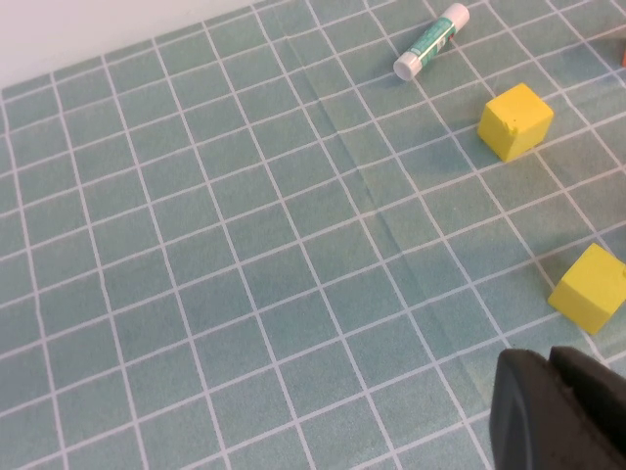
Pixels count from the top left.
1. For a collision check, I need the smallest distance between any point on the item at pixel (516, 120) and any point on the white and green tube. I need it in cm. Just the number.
7.4
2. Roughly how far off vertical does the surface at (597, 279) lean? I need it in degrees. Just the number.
89
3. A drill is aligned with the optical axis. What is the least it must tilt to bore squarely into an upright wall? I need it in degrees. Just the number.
60
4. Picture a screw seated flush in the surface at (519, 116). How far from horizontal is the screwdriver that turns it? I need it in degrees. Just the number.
87
